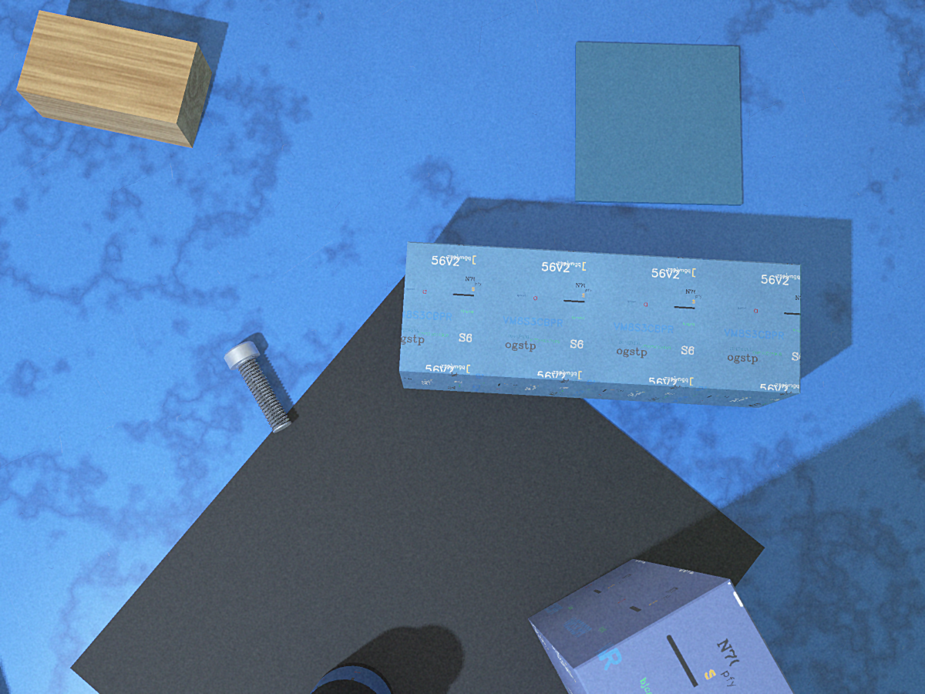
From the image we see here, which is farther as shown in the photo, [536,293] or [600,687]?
[536,293]

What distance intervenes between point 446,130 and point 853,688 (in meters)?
0.39

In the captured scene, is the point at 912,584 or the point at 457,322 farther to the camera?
the point at 912,584

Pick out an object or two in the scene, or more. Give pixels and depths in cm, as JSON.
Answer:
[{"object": "tile", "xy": [657, 124], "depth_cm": 65.1}, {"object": "box", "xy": [600, 325], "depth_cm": 55.6}]

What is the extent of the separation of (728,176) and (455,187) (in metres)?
0.16

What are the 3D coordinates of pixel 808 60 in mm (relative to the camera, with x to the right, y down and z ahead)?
(209, -173, 662)

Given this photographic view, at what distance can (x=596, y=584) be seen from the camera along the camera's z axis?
592 mm

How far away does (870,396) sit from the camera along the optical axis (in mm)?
631

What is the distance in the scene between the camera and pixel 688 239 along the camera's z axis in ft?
2.11

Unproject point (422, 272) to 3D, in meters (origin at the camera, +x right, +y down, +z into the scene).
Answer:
(-0.020, -0.038, 0.558)

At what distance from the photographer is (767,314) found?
559 mm

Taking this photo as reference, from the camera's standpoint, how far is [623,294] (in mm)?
559

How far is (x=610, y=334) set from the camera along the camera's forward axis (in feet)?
1.82

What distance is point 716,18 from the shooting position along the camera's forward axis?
665 mm

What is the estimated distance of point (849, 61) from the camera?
663mm

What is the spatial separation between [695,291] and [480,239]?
14.0 cm
